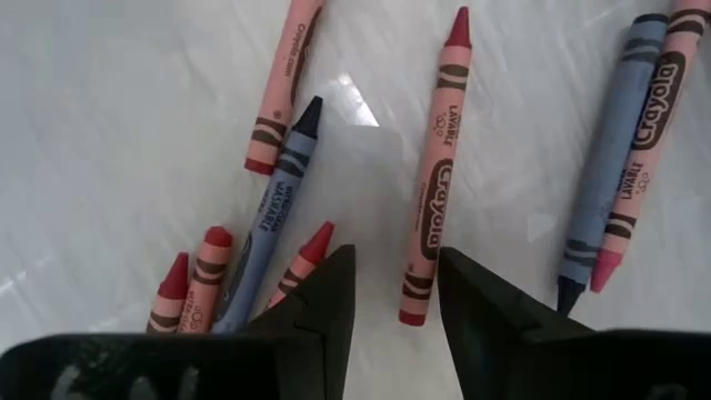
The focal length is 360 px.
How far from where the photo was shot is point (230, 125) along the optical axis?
0.316ft

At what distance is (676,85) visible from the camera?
9.2 centimetres

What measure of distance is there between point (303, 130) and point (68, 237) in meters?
0.07

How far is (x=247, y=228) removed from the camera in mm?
99

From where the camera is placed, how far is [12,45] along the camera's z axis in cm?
9.4

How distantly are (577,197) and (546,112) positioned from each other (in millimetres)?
25

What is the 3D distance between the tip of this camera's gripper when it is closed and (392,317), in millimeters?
16

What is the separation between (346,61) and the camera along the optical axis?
0.313ft

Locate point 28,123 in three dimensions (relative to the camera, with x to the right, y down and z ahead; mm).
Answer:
(-88, -21, 95)

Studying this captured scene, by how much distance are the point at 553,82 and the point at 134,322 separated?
133 millimetres

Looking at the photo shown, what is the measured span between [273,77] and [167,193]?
0.04m

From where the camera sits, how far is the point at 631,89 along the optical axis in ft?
0.31

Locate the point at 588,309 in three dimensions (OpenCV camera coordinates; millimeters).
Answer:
(66, 31, 102)

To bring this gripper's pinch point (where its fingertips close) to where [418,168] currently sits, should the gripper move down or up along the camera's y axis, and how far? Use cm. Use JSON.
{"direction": "up", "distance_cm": 2.7}

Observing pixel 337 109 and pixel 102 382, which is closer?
pixel 102 382

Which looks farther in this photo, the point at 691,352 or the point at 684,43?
the point at 684,43

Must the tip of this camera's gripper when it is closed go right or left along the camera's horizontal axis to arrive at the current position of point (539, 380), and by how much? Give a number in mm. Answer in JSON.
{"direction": "right", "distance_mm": 19}

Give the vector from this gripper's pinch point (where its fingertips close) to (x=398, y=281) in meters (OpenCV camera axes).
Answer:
(0.001, 0.004, -0.009)

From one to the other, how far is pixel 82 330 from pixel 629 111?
0.16 m

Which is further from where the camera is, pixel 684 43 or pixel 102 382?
pixel 684 43

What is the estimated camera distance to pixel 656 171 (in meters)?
0.10

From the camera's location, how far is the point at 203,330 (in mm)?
96

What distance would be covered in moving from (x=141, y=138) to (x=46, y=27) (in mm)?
37

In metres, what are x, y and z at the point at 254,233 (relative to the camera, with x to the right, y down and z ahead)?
(-0.027, 0.009, 0.094)

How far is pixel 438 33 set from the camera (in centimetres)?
9.5
